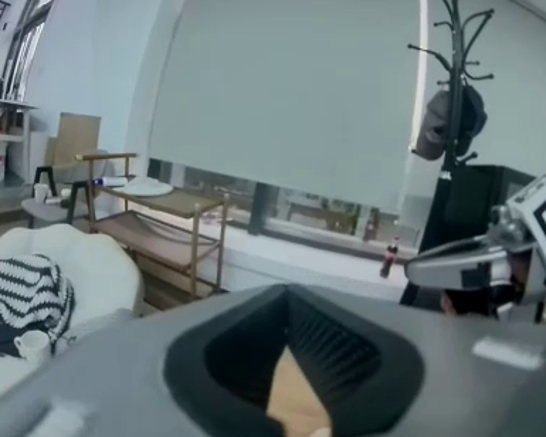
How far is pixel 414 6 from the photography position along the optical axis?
76.2 centimetres

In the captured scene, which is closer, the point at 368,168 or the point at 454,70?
the point at 454,70

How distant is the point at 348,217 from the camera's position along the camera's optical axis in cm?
133.5

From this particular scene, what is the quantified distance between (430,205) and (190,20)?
203.7cm

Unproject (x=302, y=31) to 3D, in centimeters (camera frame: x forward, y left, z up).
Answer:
(96.9, -17.7, 110.1)

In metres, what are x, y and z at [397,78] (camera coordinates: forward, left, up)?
(0.936, -0.715, 0.764)

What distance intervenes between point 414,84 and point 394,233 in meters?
0.918

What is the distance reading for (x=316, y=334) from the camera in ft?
0.293

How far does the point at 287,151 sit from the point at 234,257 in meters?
0.669

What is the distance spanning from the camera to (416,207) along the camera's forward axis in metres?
1.109

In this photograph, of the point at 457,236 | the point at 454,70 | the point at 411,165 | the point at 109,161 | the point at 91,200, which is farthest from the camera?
the point at 109,161

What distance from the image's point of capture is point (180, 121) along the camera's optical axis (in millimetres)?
1278

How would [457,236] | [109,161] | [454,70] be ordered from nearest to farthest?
[454,70] < [457,236] < [109,161]

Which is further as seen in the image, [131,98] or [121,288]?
[131,98]

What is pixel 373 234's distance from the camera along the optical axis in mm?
1330

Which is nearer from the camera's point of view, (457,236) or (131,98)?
(457,236)

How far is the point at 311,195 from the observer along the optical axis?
4.355ft

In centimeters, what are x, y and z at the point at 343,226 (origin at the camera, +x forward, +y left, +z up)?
(136.0, -45.8, -5.8)

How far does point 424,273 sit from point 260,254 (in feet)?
3.344

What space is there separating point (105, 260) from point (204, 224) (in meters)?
0.695

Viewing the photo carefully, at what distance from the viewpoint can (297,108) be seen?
110.5cm

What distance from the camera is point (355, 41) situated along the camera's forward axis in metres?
0.925

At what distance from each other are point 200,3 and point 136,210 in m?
1.559
